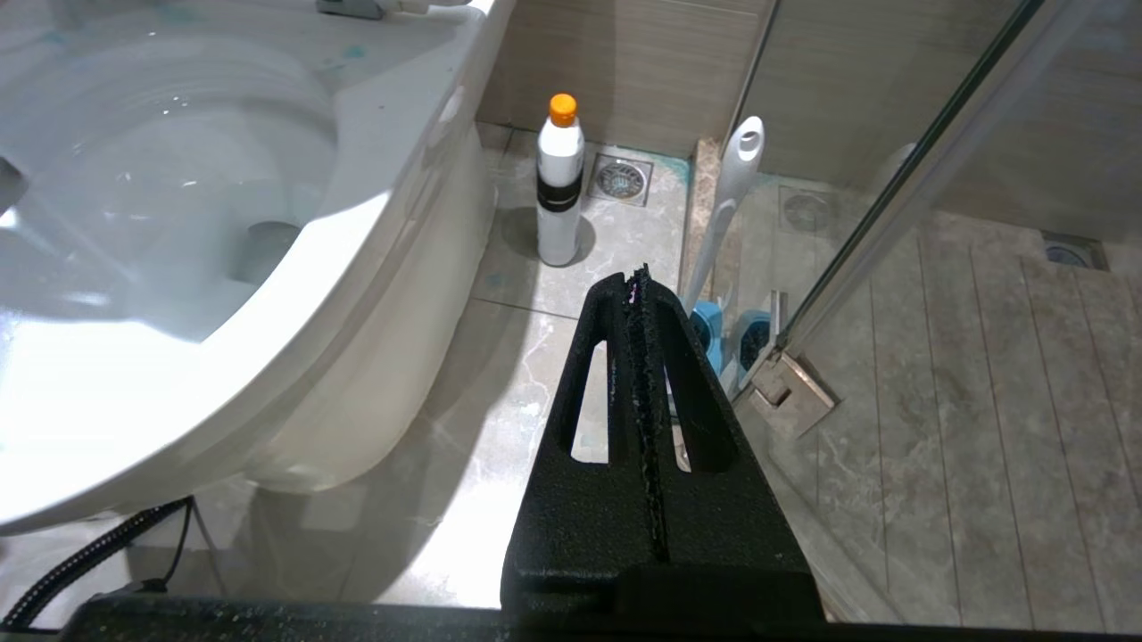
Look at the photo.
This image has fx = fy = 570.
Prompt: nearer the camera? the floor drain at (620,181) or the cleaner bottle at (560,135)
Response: The cleaner bottle

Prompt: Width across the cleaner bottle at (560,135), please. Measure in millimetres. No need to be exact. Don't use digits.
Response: Fifty-eight millimetres

